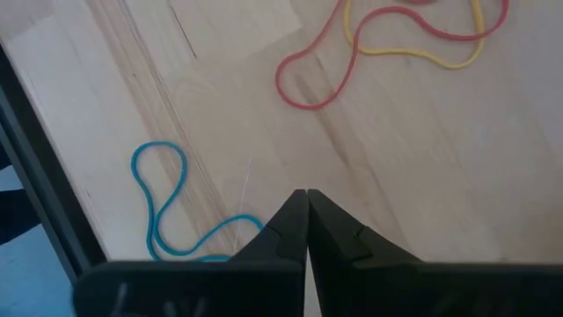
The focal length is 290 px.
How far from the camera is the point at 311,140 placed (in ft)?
0.57

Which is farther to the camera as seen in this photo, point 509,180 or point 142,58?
point 142,58

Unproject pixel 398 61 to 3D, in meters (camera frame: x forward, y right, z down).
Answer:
(0.166, 0.069, -0.055)

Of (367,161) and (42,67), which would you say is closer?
(367,161)

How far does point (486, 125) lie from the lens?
162 mm

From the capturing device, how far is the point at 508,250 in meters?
0.16

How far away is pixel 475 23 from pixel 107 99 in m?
0.23

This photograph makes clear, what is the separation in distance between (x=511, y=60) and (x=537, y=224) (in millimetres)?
94

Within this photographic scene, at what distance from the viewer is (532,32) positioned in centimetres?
15.7

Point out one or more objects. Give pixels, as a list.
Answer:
- blue band [168, 198]

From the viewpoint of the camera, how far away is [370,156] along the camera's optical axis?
17.0 centimetres

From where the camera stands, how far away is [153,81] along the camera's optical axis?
183mm

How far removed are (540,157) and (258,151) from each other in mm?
161

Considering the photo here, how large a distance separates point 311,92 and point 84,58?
0.498 feet

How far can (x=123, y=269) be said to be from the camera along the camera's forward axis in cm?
3.4

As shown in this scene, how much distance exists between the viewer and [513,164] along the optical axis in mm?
161

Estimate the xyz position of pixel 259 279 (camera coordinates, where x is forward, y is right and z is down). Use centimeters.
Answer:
(3.5, -0.2, 1.5)
